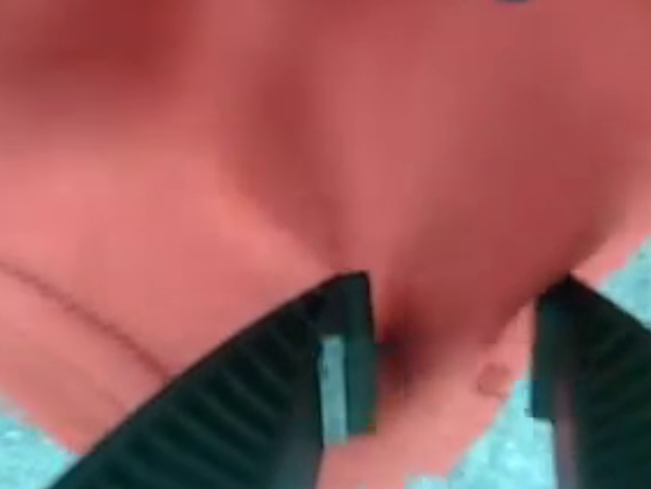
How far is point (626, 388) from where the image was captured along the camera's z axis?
10.7cm

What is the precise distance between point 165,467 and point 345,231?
0.05 meters

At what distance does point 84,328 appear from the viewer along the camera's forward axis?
5.78 inches

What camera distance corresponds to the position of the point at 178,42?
0.13m

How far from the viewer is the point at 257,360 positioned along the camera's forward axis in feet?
0.38

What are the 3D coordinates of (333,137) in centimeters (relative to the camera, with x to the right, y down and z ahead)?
(0.1, -1.4, 13.5)

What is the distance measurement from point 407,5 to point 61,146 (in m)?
0.05

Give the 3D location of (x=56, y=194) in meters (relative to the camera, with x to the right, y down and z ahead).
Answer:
(-0.034, -0.007, 0.137)

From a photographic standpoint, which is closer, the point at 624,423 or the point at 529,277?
the point at 624,423

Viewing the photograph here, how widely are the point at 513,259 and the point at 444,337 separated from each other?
0.047 ft

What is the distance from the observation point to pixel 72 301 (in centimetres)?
14.5

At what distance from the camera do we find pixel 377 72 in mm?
132

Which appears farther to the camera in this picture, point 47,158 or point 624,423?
point 47,158

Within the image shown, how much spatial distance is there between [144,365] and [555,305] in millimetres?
58

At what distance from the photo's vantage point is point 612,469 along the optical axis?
96 mm

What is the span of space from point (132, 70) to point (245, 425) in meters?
0.05

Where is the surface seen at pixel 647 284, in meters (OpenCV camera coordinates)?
(0.053, 0.007, 0.171)

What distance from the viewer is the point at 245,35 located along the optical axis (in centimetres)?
13.1

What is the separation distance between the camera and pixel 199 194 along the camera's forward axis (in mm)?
136

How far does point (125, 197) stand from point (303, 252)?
0.078 feet
